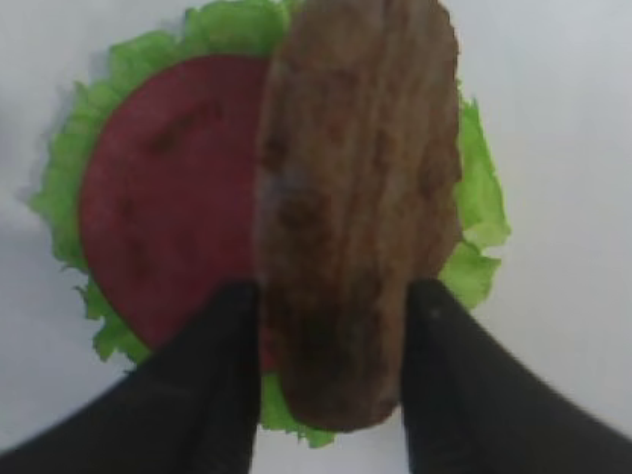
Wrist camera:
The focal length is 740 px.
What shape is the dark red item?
It is round and flat, like a disc.
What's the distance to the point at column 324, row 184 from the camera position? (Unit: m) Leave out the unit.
0.103
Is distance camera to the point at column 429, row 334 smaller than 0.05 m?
Nope.
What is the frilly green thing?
A lettuce leaf.
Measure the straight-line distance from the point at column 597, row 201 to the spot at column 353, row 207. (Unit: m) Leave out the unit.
0.134
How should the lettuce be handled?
Gently, by an edge, without crushing it.
